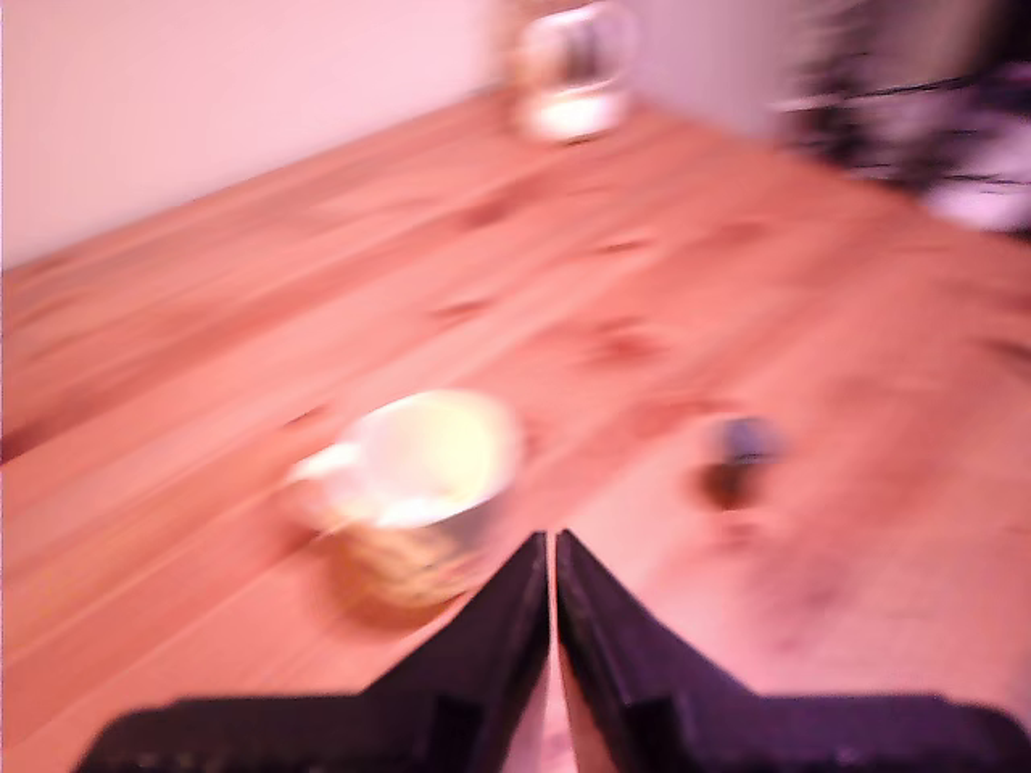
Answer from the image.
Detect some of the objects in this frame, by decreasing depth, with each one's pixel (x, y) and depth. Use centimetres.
small dark blue object: [746, 440], 42.4 cm
white mug: [414, 485], 41.8 cm

